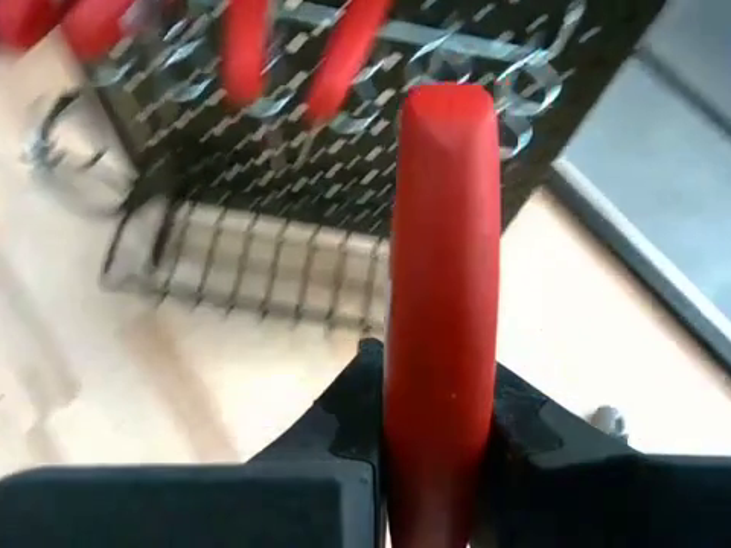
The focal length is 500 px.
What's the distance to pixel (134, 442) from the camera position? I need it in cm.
approx. 37 centimeters
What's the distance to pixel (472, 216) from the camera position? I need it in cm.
approx. 6 centimeters
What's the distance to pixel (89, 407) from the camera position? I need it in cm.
approx. 37 centimeters
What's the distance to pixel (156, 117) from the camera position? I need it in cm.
approx. 34 centimeters
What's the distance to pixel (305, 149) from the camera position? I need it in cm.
approx. 34 centimeters
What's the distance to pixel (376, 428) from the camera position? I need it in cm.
approx. 7 centimeters
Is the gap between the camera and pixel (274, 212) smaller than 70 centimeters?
yes
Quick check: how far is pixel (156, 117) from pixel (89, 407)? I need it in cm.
approx. 22 centimeters
